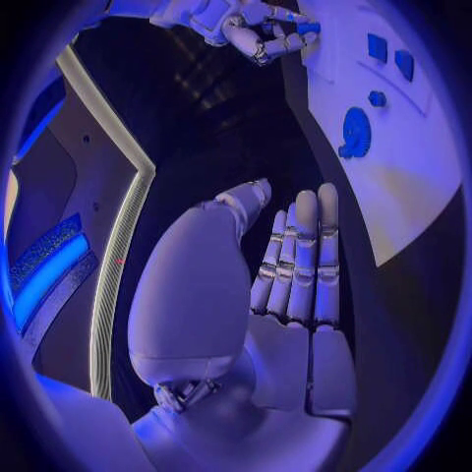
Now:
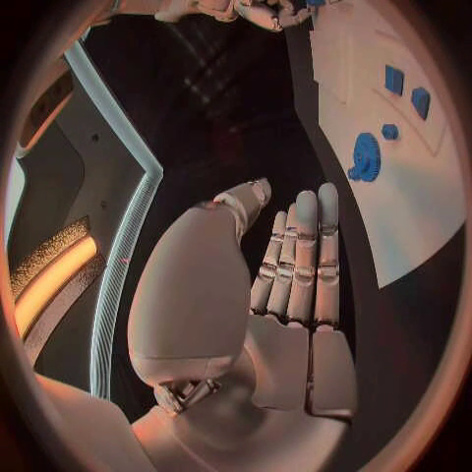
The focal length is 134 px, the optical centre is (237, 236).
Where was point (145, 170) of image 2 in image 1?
[137, 169]
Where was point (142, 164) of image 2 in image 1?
[134, 163]
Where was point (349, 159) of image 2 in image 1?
[339, 137]
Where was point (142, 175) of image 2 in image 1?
[134, 174]
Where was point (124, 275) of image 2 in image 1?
[119, 277]
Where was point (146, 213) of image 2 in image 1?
[139, 213]
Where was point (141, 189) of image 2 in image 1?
[133, 188]
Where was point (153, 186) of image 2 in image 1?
[146, 185]
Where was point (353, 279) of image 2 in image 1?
[350, 261]
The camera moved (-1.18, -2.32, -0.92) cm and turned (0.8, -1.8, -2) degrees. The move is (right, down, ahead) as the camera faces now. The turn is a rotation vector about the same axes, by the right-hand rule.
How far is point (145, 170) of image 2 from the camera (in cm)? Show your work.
In image 1: (137, 169)
Lens distortion: too large to triangulate
Depth by eye ≈ 147.5 cm
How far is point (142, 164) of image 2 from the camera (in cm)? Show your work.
In image 1: (134, 163)
Lens distortion: too large to triangulate
Depth by eye ≈ 143.8 cm
